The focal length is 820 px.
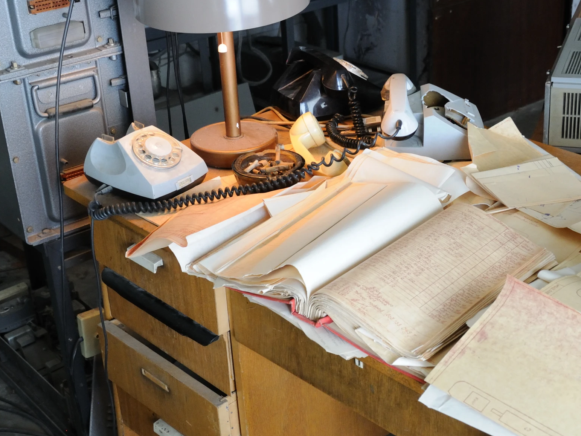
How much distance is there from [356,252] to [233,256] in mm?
182

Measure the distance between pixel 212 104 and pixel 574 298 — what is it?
1.84m

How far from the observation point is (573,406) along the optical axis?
2.49ft

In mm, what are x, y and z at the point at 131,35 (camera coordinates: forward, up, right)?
(1627, 357, -312)

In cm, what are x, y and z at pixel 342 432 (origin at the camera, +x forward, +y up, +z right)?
(163, -43, 11)

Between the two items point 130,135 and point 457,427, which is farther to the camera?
point 130,135

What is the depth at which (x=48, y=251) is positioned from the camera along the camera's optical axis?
168 cm

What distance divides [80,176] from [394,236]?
725 millimetres

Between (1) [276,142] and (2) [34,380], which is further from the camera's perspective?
(2) [34,380]

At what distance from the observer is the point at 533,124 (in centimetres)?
366

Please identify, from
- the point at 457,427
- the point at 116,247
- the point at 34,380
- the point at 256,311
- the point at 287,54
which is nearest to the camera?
the point at 457,427

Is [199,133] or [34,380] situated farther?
[34,380]

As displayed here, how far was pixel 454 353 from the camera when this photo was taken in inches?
33.1

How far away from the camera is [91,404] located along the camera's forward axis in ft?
6.11

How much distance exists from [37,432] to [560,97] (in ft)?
4.93

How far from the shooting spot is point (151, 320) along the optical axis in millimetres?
1446

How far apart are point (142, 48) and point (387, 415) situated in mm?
955

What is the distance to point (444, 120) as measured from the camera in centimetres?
135

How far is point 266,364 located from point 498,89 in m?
2.65

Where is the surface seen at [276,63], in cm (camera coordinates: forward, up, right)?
(331, 62, -6)

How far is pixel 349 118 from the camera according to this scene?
5.12 feet

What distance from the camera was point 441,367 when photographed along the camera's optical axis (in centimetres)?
83

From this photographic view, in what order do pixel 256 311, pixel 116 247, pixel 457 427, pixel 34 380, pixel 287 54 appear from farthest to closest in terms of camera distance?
pixel 287 54 > pixel 34 380 > pixel 116 247 > pixel 256 311 > pixel 457 427
